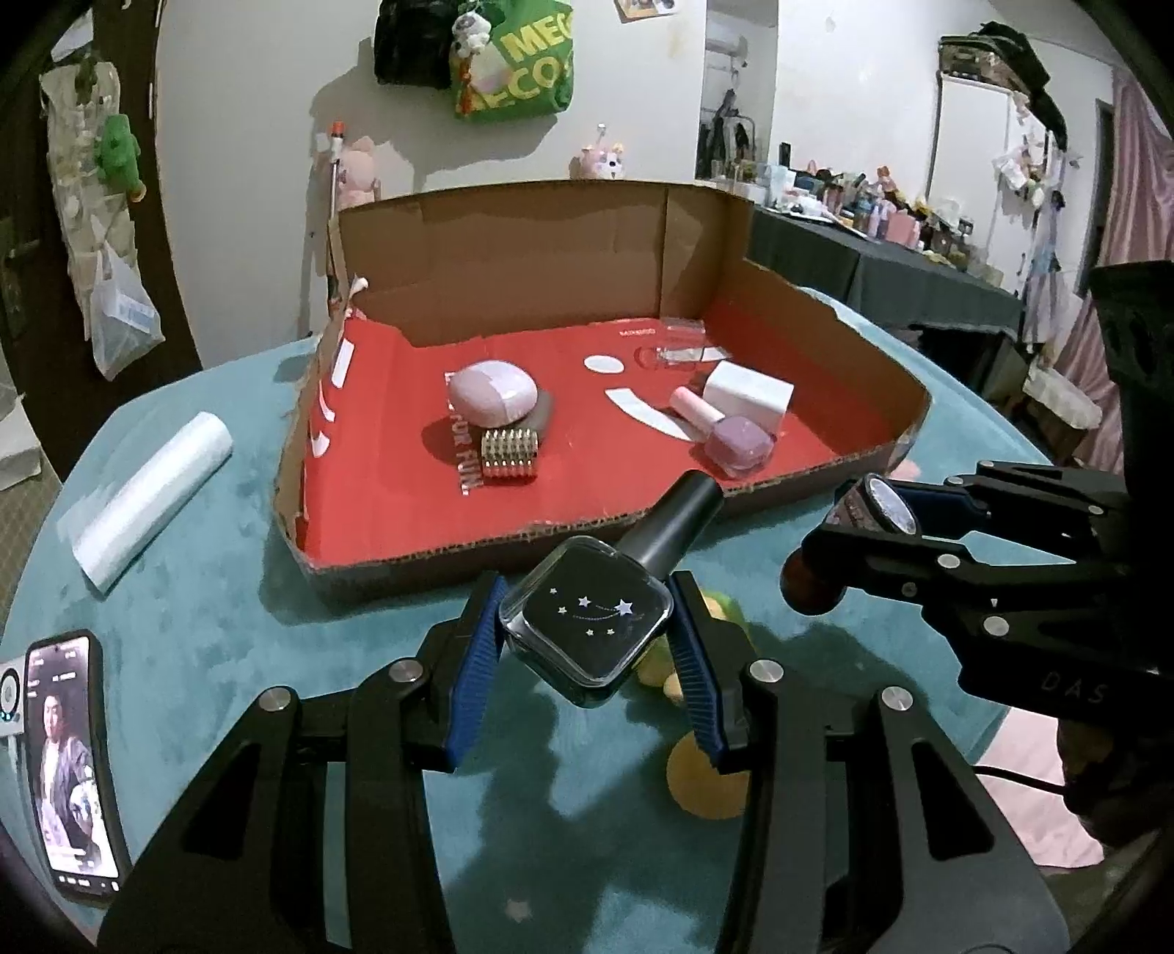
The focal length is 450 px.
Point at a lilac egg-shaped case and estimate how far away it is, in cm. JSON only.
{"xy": [489, 392], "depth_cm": 23.8}
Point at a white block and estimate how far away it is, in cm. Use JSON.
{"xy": [748, 392], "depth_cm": 28.5}
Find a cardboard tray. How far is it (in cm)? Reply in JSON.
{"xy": [411, 580], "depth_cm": 17.9}
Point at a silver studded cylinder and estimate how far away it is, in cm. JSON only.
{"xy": [511, 454], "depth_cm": 24.1}
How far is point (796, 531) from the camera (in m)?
0.230
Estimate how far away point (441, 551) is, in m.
0.164
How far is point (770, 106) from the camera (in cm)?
110.1
